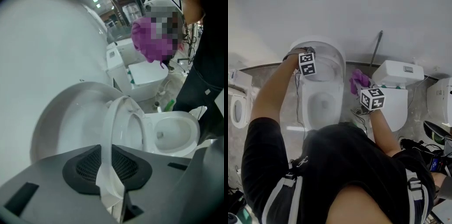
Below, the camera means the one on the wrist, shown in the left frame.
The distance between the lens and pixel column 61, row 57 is 35.5 cm.
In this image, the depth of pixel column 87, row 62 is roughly 64.1 cm.
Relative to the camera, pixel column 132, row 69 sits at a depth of 74.6 cm.
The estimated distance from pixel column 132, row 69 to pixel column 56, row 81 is 81.5 cm.
